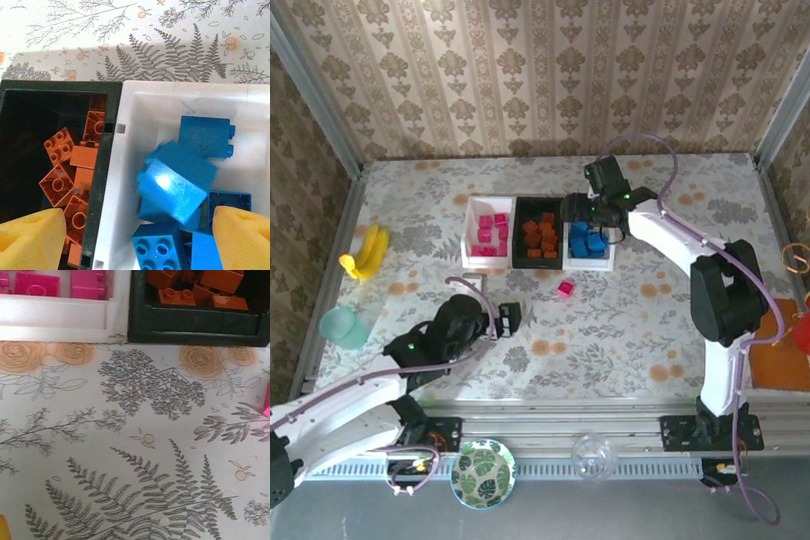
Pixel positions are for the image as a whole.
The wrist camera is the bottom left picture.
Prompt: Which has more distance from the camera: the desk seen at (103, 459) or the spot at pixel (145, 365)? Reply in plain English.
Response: That's the spot at pixel (145, 365).

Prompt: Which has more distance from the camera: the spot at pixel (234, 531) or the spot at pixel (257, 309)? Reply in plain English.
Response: That's the spot at pixel (257, 309).

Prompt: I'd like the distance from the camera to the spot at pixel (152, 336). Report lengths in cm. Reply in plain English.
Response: Close to 23.3 cm.

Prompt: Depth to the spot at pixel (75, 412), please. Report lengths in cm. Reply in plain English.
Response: The depth is 23.2 cm.

